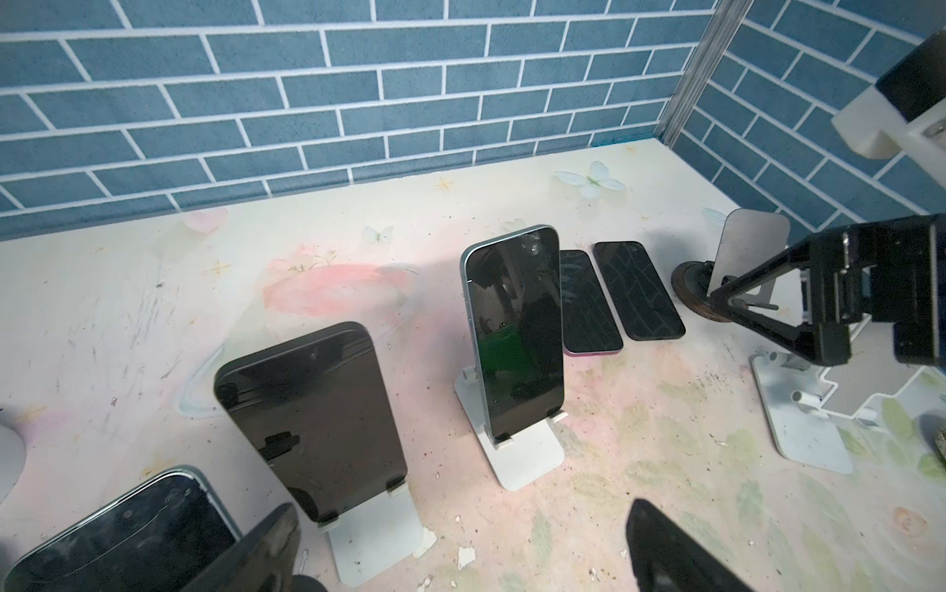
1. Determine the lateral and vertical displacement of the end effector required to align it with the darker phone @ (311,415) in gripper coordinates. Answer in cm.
left by 7.8 centimetres and down by 3.3 centimetres
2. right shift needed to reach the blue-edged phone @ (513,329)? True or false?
true
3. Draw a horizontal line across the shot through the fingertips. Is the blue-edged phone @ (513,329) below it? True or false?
false
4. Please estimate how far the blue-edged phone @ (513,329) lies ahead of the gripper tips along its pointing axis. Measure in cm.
14.2 centimetres
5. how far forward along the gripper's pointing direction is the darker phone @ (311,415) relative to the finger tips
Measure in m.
0.078 metres
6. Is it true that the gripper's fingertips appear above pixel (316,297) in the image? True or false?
false
